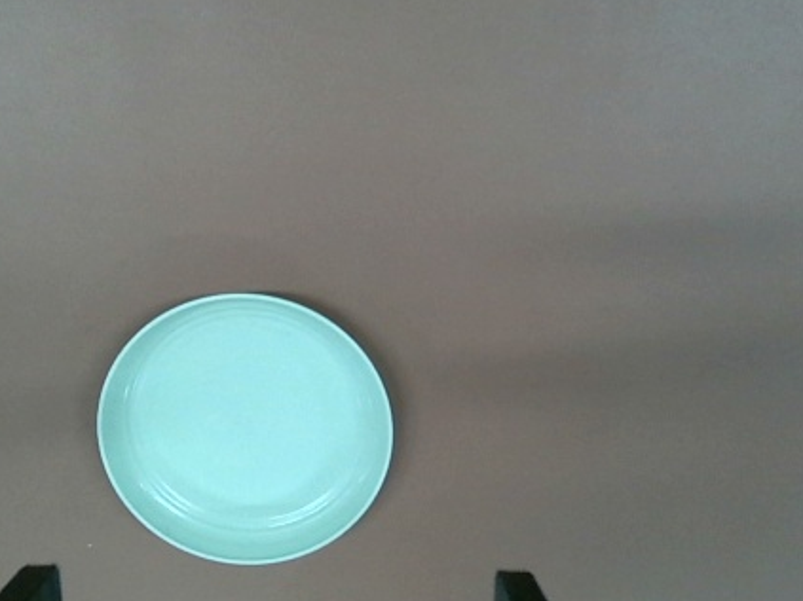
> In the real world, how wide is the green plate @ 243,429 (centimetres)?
Close to 20 centimeters.
